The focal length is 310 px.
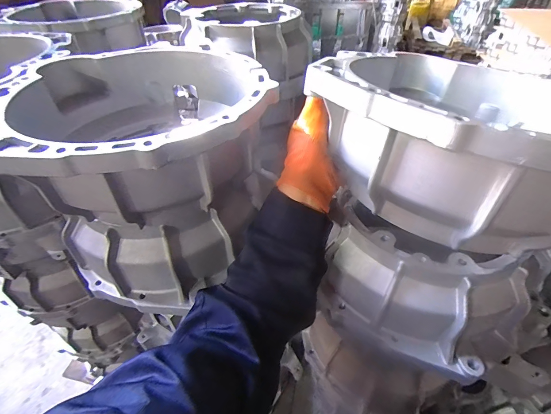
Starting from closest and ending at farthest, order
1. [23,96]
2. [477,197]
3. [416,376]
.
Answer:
[477,197] → [23,96] → [416,376]

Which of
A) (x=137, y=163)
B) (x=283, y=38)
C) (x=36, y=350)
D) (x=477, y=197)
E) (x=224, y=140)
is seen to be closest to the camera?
(x=477, y=197)

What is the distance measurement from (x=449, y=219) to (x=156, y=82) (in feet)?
1.624

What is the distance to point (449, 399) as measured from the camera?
540 mm

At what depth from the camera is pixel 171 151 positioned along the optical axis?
282mm

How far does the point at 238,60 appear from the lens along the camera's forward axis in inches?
17.86

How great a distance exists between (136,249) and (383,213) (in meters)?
0.302

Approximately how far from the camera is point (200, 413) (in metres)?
0.255

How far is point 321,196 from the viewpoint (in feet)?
1.104

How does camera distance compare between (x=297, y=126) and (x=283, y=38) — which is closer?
(x=297, y=126)

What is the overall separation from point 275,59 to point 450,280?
0.539 meters

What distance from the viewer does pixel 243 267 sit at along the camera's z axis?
13.98 inches

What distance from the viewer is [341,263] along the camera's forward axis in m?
0.392

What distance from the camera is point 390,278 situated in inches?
13.75

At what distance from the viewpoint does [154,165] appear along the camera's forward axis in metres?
0.280

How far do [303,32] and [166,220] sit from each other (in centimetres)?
54.1

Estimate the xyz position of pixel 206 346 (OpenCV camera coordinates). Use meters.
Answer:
(-0.063, 0.126, 0.280)

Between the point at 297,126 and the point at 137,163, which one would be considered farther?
the point at 297,126

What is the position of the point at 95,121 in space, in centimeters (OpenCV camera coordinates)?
(-29.0, -13.7, 49.9)

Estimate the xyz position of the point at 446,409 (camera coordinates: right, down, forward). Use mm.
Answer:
(298, 352, 538)

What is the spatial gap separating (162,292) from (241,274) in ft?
0.464

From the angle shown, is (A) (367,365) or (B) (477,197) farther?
(A) (367,365)

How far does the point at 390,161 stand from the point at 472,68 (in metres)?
0.291
